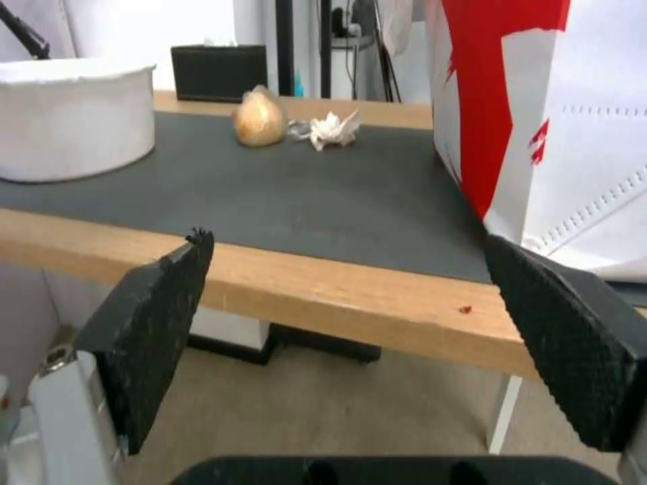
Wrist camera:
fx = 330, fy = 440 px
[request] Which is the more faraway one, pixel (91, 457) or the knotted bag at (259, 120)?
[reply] The knotted bag at (259, 120), I'd say.
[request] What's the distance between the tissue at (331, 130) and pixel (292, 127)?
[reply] About 10.6 cm.
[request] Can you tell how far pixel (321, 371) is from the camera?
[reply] Depth: 123.6 cm.
